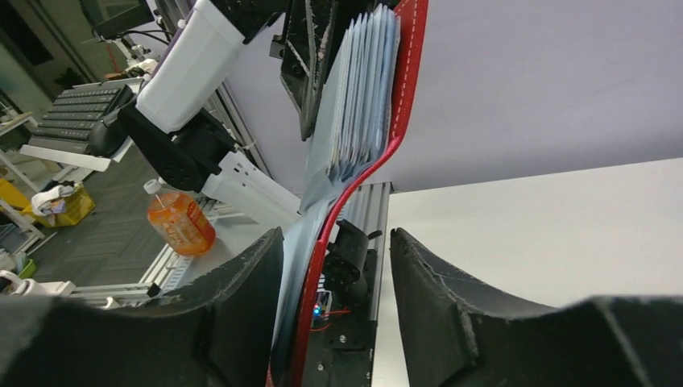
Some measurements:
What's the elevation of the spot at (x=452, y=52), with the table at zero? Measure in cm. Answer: 27 cm.
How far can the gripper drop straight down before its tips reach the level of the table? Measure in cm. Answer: 40 cm.
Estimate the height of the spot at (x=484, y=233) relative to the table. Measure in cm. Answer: 0 cm.
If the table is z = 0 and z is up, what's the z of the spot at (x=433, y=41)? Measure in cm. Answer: 30 cm.
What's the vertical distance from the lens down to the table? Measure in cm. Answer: 50 cm.
